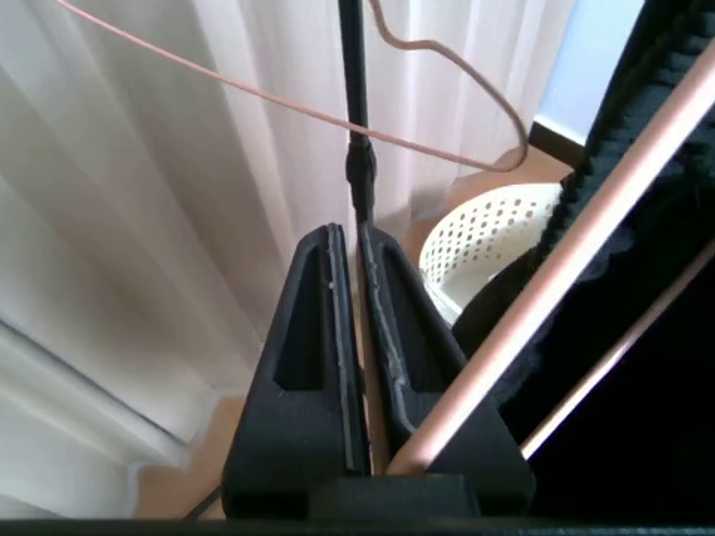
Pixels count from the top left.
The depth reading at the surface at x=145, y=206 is 690 mm.
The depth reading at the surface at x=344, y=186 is 1034 mm.
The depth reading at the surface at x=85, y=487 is 953 mm.
